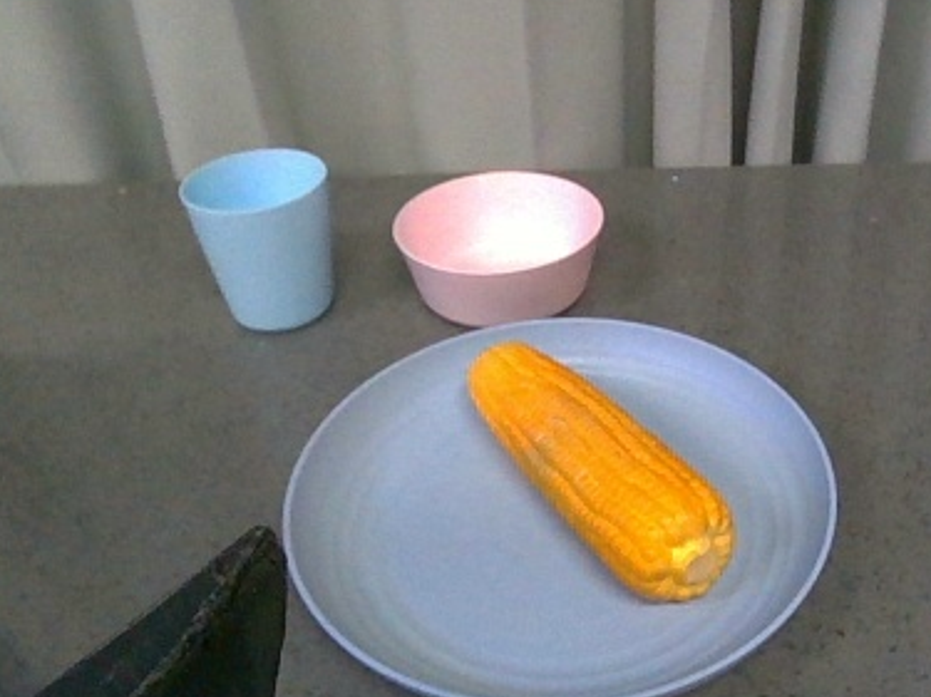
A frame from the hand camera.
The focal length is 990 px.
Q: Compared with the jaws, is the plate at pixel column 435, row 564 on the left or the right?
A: left
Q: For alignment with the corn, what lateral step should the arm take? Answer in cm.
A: left by 0.4
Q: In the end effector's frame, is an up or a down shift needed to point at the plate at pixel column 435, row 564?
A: down
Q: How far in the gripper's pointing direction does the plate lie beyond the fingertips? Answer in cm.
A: 22.2
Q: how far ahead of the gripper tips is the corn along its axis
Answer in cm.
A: 22.0
